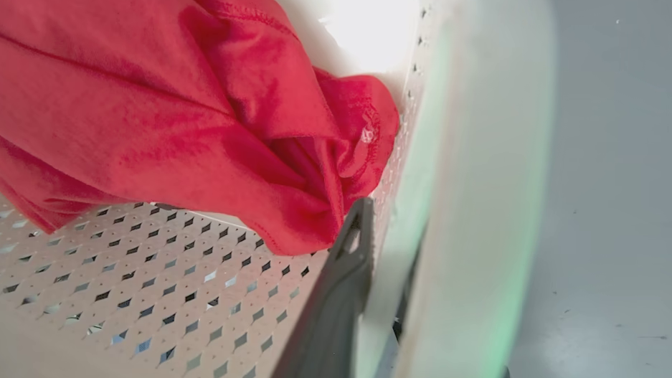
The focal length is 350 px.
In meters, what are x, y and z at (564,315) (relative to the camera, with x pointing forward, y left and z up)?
(0.480, -0.334, -0.188)

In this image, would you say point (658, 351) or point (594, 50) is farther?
point (658, 351)

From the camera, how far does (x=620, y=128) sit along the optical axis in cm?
37.8

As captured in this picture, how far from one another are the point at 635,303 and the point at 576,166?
0.228m

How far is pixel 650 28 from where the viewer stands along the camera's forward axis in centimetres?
33.9

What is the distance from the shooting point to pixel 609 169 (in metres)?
0.395

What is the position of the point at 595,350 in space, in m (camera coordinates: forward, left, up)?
(0.485, -0.392, -0.247)

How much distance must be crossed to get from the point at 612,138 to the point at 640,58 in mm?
94

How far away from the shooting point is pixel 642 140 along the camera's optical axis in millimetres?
374

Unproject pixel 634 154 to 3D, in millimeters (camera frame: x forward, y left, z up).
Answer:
(381, -360, 42)

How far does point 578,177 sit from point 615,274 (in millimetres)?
156

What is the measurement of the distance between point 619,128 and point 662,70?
2.96 inches

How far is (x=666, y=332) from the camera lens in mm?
443

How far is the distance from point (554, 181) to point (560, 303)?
0.628ft

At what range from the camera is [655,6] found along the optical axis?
33.1 centimetres

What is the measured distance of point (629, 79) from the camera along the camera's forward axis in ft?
1.182

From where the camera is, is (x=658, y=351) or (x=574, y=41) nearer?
(x=574, y=41)

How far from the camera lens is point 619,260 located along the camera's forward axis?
1.400 ft

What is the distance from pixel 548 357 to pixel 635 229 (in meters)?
0.244

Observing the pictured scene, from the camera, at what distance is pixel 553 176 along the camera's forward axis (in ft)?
1.366
